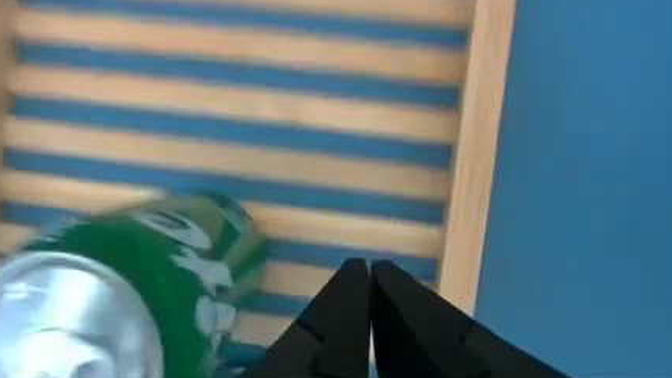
(1) Which is nearer to us in this shot, the spot at (185, 316) or the spot at (416, 295)?
[A] the spot at (185, 316) [B] the spot at (416, 295)
Solution: B
(2) What depth does the camera see the spot at (478, 263) at?
[A] 12.8 inches [B] 8.8 inches
Solution: B
(3) Tell me if the green can at (136, 303) is nearer to the camera than 3 inches.
[A] No [B] Yes
Solution: A
(4) the depth at the spot at (413, 3)?
[A] 21.1 inches [B] 9.2 inches [C] 31.8 inches [D] 13.9 inches
Solution: B
(5) Which is farther away in this picture, the spot at (419, 372) or the spot at (668, 111)?
[A] the spot at (419, 372) [B] the spot at (668, 111)
Solution: B
(6) If I'm looking through this camera, how far away is the spot at (471, 141)?
[A] 8.7 inches [B] 13.3 inches
Solution: A
